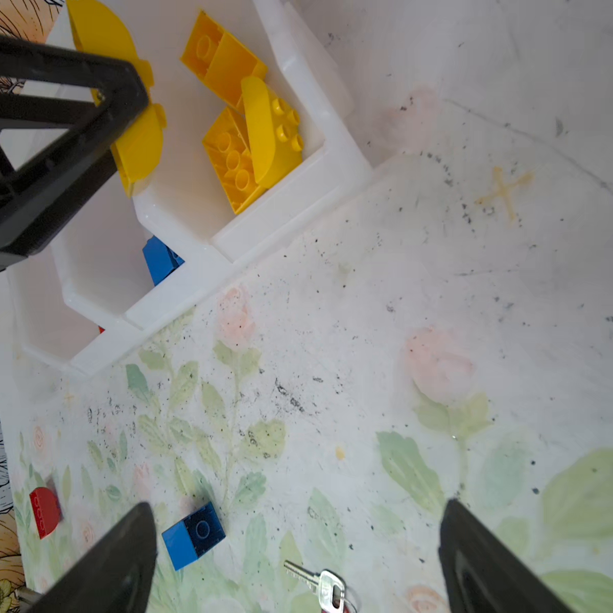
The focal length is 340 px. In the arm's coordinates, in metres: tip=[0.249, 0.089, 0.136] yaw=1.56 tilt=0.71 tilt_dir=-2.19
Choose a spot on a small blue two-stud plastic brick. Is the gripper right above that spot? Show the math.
Small blue two-stud plastic brick: pixel (195, 533)
Going straight down, the gripper lands at: (426, 400)
Error right in the image: about -0.177 m
Error up in the image: about -0.132 m
Image right, in the arm's axes = (cos(yaw), sin(yaw)) = (cos(1.56), sin(1.56)) = (0.011, 1.000)
Image up, in the arm's axes = (-sin(yaw), cos(yaw)) = (-1.000, 0.011)
Move = error right * image right + error up * image up = -0.177 * (0.011, 1.000) + (-0.132) * (-1.000, 0.011) = (0.130, -0.178) m
Target = tip + move = (0.249, 0.089) + (0.130, -0.178) = (0.379, -0.089) m
Distance to move = sqrt(0.130^2 + (-0.178)^2) = 0.220 m
Lined up (within 0.02 m)? 0.220 >= 0.02, so no
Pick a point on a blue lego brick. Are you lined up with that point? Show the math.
Blue lego brick: pixel (161, 258)
Going straight down, the gripper lands at: (426, 400)
Error right in the image: about -0.223 m
Error up in the image: about 0.083 m
Image right, in the arm's axes = (cos(yaw), sin(yaw)) = (cos(1.56), sin(1.56)) = (0.011, 1.000)
Image up, in the arm's axes = (-sin(yaw), cos(yaw)) = (-1.000, 0.011)
Move = error right * image right + error up * image up = -0.223 * (0.011, 1.000) + 0.083 * (-1.000, 0.011) = (-0.085, -0.222) m
Target = tip + move = (0.249, 0.089) + (-0.085, -0.222) = (0.164, -0.133) m
Distance to move = sqrt((-0.085)^2 + (-0.222)^2) = 0.238 m
Lined up (within 0.02 m)? 0.238 >= 0.02, so no
